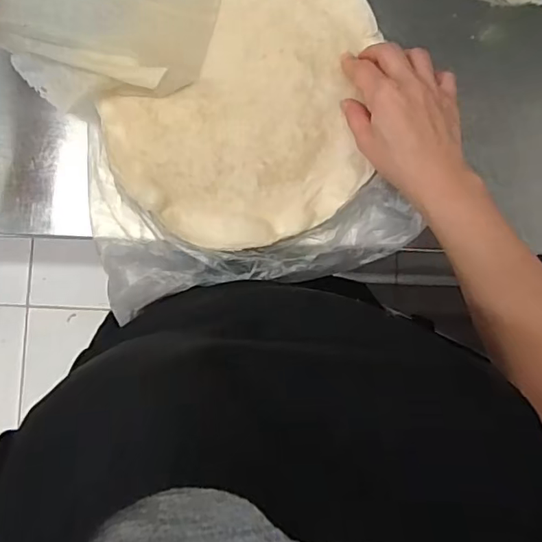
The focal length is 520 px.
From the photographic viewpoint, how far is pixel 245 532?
200 mm

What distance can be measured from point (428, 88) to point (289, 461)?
29.7 cm

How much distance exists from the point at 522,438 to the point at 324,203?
9.88 inches

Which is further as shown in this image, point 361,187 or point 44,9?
point 361,187

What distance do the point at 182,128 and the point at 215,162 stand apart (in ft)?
0.138

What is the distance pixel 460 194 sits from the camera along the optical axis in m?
0.380

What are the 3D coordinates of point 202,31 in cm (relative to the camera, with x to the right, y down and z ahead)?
(-6.1, -21.4, 42.6)

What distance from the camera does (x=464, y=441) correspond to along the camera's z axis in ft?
0.735

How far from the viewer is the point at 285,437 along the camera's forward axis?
21.9 cm

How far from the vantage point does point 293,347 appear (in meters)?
0.245

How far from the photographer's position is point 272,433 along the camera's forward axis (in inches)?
8.66

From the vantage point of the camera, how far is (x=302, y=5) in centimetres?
43.7

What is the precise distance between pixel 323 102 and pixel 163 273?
0.662 ft

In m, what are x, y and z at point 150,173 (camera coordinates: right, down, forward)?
(-0.104, -0.086, 0.430)

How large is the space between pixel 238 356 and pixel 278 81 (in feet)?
0.934

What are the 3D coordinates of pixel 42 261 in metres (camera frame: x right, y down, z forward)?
(-0.566, -0.033, 1.257)

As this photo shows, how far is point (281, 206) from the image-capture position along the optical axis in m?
0.446

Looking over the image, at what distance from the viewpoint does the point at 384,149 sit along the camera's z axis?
392 millimetres

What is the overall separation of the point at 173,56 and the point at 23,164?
0.543ft
